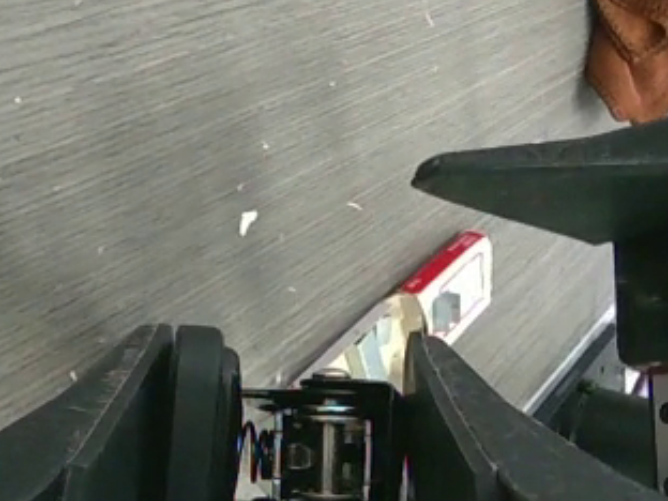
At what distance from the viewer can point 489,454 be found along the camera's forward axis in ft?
0.294

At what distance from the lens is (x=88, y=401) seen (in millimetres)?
103

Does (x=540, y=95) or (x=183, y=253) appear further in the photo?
(x=540, y=95)

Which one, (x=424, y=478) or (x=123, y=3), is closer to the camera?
(x=424, y=478)

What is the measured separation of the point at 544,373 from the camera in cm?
53.5

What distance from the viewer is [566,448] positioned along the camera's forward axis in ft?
0.305

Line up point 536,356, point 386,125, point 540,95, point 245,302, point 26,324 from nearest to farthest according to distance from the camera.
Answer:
1. point 26,324
2. point 245,302
3. point 386,125
4. point 540,95
5. point 536,356

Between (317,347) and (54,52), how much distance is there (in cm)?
15.9

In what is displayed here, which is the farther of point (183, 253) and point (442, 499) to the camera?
point (183, 253)

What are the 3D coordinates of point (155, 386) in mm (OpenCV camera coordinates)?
(-26, 20, 122)

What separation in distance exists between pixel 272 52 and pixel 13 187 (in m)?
0.111

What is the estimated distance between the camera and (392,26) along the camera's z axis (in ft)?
1.148

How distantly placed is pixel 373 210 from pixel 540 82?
0.177 metres

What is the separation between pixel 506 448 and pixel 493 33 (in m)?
0.362

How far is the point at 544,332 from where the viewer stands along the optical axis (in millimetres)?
526

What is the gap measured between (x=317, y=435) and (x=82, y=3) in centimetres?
15.2

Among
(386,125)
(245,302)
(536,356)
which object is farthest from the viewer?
(536,356)

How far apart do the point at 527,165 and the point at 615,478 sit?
0.128 metres

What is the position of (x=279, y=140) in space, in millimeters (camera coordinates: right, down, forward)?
(-20, -39, 298)

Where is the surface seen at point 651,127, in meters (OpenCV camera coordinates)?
(0.076, -0.030, 0.206)

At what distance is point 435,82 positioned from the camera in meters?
0.383

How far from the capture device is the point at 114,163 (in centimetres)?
23.9

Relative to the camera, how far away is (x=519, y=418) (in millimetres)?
101
